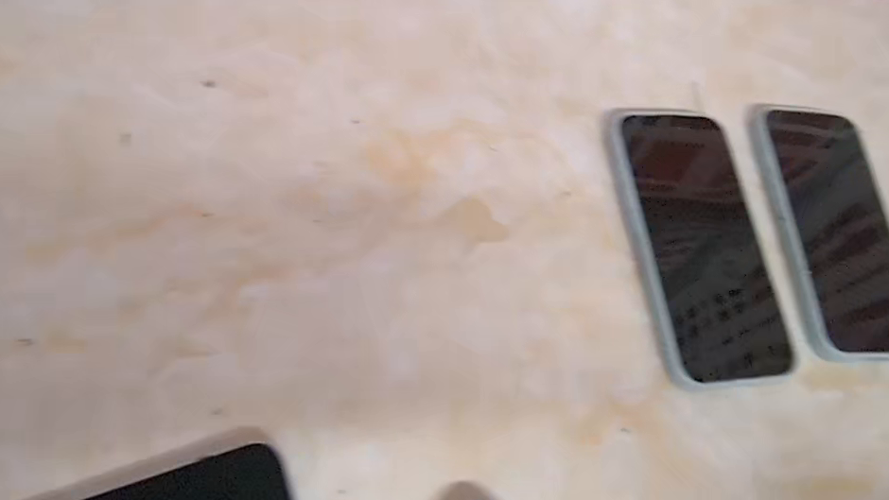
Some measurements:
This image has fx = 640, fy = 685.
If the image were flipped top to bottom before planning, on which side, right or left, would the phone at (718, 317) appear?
Right
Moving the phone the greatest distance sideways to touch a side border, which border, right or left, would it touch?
Left
